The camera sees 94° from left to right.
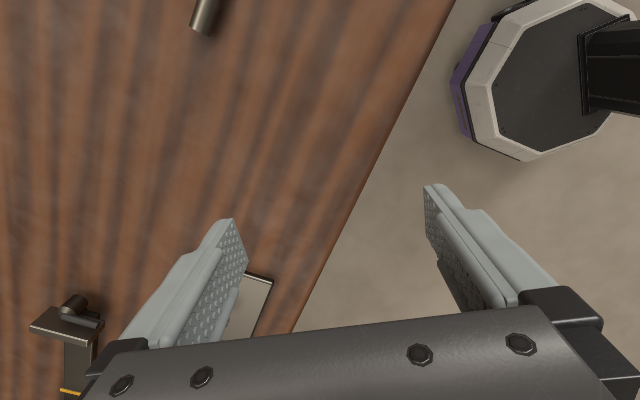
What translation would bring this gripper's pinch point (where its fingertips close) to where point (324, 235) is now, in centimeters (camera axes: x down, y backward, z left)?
(4.2, -31.1, -0.2)

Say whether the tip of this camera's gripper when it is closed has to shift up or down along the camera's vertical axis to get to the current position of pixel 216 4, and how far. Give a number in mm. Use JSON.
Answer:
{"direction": "up", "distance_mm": 225}

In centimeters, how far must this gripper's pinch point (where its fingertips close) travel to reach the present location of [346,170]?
27.1

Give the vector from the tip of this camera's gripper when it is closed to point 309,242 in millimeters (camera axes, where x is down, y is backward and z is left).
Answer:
(54, -318, 22)

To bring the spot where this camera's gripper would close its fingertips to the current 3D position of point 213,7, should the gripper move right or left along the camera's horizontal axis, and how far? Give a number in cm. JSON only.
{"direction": "left", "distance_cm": 12.0}

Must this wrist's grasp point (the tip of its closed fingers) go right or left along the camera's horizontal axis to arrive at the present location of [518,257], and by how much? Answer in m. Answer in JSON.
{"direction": "right", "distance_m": 0.052}

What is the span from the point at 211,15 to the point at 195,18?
0.02 meters

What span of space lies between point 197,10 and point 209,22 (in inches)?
0.60

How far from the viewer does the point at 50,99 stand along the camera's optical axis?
38.9cm

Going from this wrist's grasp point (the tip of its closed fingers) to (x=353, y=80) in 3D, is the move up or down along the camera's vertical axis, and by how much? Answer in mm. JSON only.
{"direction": "up", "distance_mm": 161}

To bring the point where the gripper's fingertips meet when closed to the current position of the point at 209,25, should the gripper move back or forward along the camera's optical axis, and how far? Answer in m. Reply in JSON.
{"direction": "forward", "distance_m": 0.178}

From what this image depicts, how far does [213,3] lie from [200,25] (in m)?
0.03

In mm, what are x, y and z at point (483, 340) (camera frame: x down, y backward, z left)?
(26, -55, -30)

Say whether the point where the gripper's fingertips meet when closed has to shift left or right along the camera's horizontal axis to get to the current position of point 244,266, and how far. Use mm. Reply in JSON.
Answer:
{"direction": "left", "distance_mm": 44}

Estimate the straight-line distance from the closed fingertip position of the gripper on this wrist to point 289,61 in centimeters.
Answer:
27.8

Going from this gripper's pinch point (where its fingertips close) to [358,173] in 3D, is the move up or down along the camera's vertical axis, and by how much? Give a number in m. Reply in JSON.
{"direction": "up", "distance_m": 0.051}

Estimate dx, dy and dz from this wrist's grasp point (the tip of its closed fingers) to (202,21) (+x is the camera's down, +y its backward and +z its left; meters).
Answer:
(-0.209, -0.172, 0.134)

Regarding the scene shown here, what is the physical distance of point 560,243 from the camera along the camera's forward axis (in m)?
1.44

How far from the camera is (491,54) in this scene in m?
0.91

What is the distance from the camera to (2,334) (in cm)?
59.0
